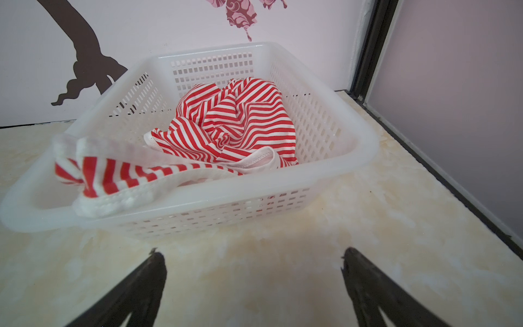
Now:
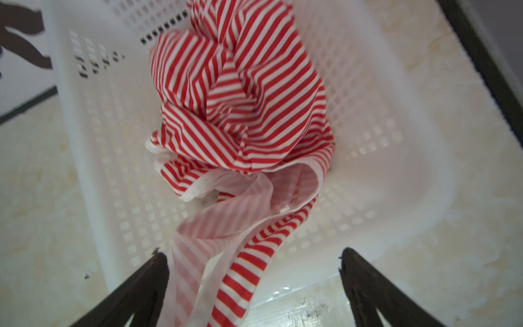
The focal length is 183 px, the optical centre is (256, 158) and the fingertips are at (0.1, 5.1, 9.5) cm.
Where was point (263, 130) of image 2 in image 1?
[240, 134]
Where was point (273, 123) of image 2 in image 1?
[249, 130]
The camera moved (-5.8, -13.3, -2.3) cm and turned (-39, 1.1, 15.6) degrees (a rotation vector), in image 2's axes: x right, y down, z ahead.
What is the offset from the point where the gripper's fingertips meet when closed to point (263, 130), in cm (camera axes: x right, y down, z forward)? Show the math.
Same point in image 1: (240, 134)
Lens distortion: small
With the camera's turn undone = (240, 134) rotated by (39, -1.1, -15.6) degrees = (198, -23)
Shift in y = -23 - 130 = -153 px
Pixels from centre = -23 - 158 = -181 px
Depth = (focal length * move down - pixels from centre * move ahead) / shift = (183 * (-13.3) - (-181) * (-2.3)) / (-153) = (-2433.9 - 416.3) / (-153) = -2850.2 / (-153) = 18.6 cm
Right of the camera ~ 0.7 cm
Down from the camera ~ -2.6 cm
Offset = (right, down, depth) - fingertips = (0.7, -2.6, 18.6) - (0.1, 5.1, 9.5) = (0.6, -7.7, 9.1) cm
Is that point where the fingertips would close? no
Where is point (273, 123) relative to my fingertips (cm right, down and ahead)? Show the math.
Same point in image 1: (249, 130)
Lens distortion: small
With the camera's turn undone = (249, 130) rotated by (39, -1.1, -15.6) degrees = (208, -35)
Shift in y = -35 - 123 = -158 px
Pixels from centre = -35 - 158 = -193 px
Depth = (focal length * move down - pixels from centre * move ahead) / shift = (183 * (-13.3) - (-193) * (-2.3)) / (-158) = (-2433.9 - 443.9) / (-158) = -2877.8 / (-158) = 18.2 cm
Right of the camera ~ 1.7 cm
Down from the camera ~ -3.2 cm
Offset = (right, down, depth) - fingertips = (1.7, -3.2, 18.2) - (0.1, 5.1, 9.5) = (1.6, -8.3, 8.7) cm
Is that point where the fingertips would close? no
